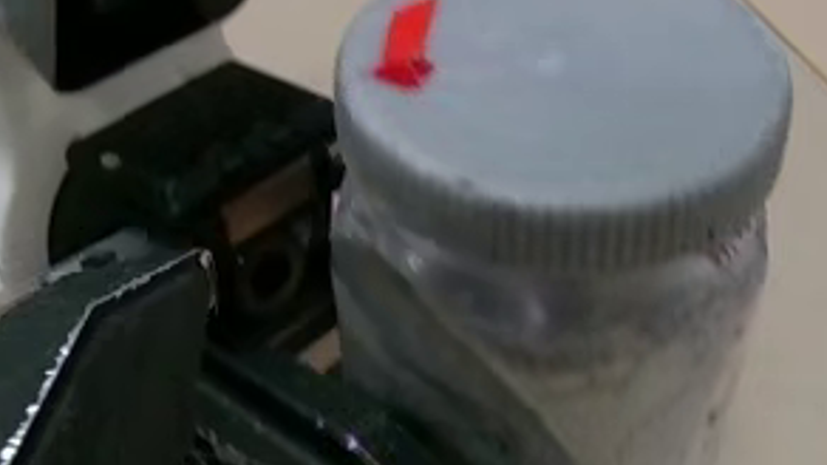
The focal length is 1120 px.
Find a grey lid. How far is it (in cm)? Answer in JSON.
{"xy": [596, 123], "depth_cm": 12.0}
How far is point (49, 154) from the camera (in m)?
0.19
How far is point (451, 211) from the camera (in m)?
0.12
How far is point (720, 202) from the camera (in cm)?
11.7
